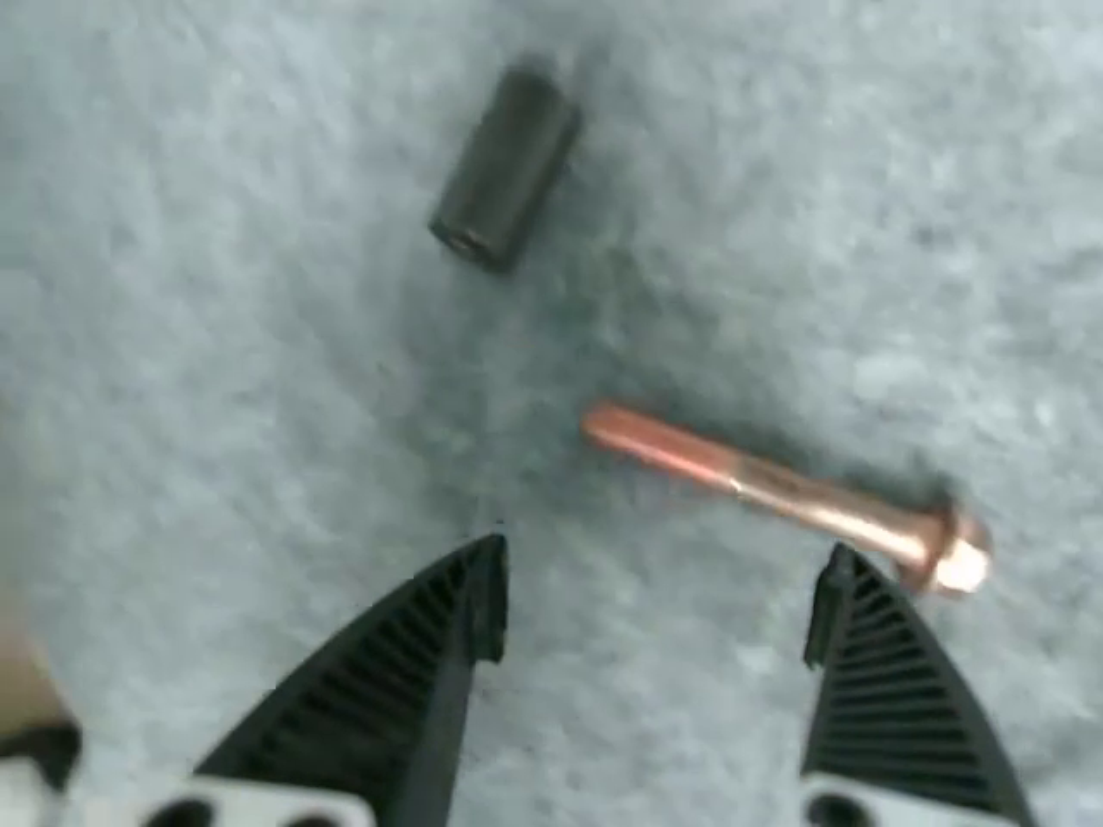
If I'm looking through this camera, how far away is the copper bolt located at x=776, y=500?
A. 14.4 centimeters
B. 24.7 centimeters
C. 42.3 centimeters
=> A
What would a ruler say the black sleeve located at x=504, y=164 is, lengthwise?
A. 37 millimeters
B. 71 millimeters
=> A
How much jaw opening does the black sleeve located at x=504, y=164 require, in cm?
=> 1.8 centimeters
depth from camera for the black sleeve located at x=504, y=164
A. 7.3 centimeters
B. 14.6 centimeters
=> B
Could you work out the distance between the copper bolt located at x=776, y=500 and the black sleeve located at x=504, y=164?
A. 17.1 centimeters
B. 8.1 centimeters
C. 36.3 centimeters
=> B
